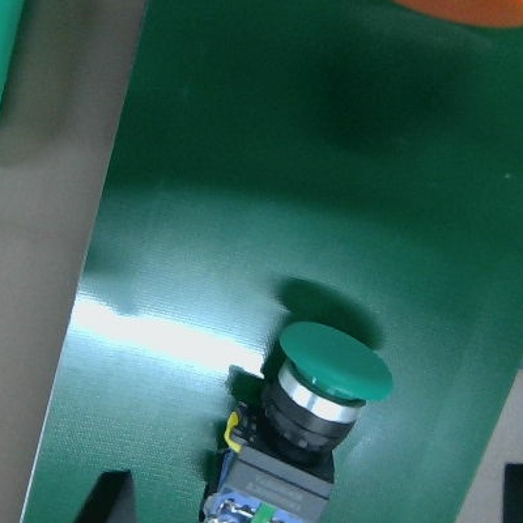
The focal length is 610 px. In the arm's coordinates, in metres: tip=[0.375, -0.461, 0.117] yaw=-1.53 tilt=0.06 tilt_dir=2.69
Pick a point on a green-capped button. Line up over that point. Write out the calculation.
Green-capped button: at (335, 362)
Going straight down, the gripper lands at: (310, 439)
Error right in the picture ≈ 0.008 m
Error up in the picture ≈ 0.024 m
Picture right, in the arm's axes = (cos(yaw), sin(yaw)) = (cos(-1.53), sin(-1.53)) = (0.041, -0.999)
Picture up, in the arm's axes = (-sin(yaw), cos(yaw)) = (0.999, 0.041)
Move = error right · picture right + error up · picture up = 0.008 · (0.041, -0.999) + 0.024 · (0.999, 0.041) = (0.024, -0.007) m
New position = tip + move = (0.375, -0.461) + (0.024, -0.007) = (0.399, -0.468) m
Length of the move = √(0.024² + (-0.007)²) = 0.025 m
Lined up before moving (within 0.02 m)? 0.025 ≥ 0.02, so no
